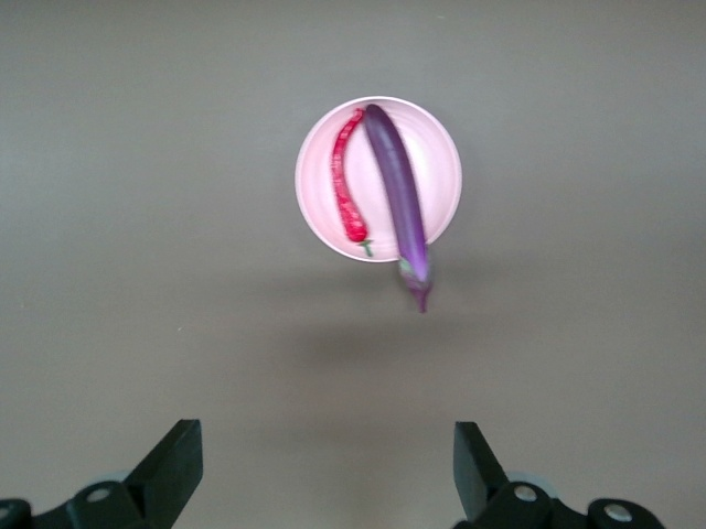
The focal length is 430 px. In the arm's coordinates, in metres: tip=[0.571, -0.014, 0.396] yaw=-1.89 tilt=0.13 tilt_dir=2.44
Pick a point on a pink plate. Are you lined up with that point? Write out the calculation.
Pink plate: pixel (430, 146)
Spot straight below the gripper: (363, 253)
Gap right in the picture: about 0.083 m
Gap up in the picture: about 0.132 m
Picture right, in the arm's axes = (cos(yaw), sin(yaw)) = (cos(-1.89), sin(-1.89)) = (-0.314, -0.949)
Picture up, in the arm's axes = (-sin(yaw), cos(yaw)) = (0.949, -0.314)
Move = gap right * picture right + gap up * picture up = 0.083 * (-0.314, -0.949) + 0.132 * (0.949, -0.314) = (0.099, -0.120) m
Target = tip + move = (0.571, -0.014) + (0.099, -0.120) = (0.670, -0.134) m
Distance to move = sqrt(0.099^2 + (-0.120)^2) = 0.156 m
Lined up (within 0.02 m)? 0.156 >= 0.02, so no
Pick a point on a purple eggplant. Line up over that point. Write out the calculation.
Purple eggplant: pixel (383, 135)
Spot straight below the gripper: (363, 253)
Gap right in the picture: about 0.025 m
Gap up in the picture: about 0.142 m
Picture right, in the arm's axes = (cos(yaw), sin(yaw)) = (cos(-1.89), sin(-1.89)) = (-0.314, -0.949)
Picture up, in the arm's axes = (-sin(yaw), cos(yaw)) = (0.949, -0.314)
Move = gap right * picture right + gap up * picture up = 0.025 * (-0.314, -0.949) + 0.142 * (0.949, -0.314) = (0.127, -0.068) m
Target = tip + move = (0.571, -0.014) + (0.127, -0.068) = (0.698, -0.082) m
Distance to move = sqrt(0.127^2 + (-0.068)^2) = 0.144 m
Lined up before moving (within 0.02 m)? 0.144 >= 0.02, so no
